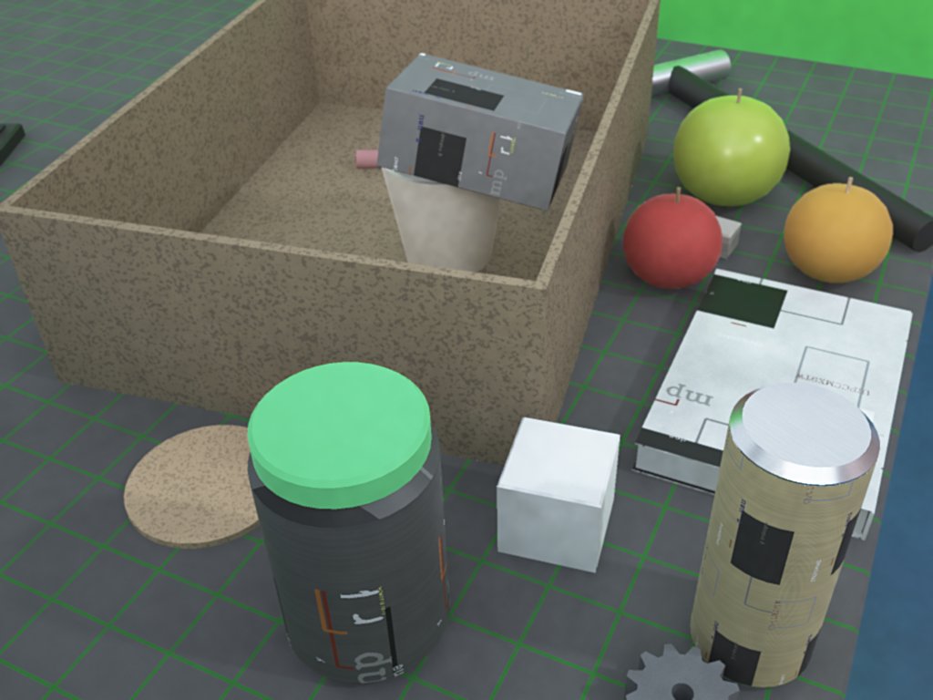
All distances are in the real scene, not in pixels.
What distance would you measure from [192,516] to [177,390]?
0.311 feet

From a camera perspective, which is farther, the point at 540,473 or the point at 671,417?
the point at 671,417

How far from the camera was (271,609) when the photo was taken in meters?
0.46

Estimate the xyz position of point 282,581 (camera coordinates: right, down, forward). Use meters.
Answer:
(-0.074, 0.094, 0.396)

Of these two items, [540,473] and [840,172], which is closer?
[540,473]

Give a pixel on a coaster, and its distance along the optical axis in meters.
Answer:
(194, 489), 0.516 meters

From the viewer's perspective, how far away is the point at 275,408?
380 mm

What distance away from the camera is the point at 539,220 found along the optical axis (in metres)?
0.72

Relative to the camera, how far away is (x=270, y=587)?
1.543ft

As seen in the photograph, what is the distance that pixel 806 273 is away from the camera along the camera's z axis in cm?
64.4

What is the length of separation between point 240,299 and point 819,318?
34.0 cm

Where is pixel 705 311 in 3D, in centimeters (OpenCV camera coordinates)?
(14.6, -2.4, 59.7)

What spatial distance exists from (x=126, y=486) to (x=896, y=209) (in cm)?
53.1

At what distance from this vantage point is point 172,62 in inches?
38.28

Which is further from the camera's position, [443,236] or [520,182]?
[443,236]

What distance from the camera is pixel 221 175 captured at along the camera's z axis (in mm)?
734

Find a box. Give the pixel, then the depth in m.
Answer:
(478, 130), 0.557 m

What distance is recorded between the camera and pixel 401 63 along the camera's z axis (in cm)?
83.6

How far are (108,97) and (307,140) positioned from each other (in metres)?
0.23
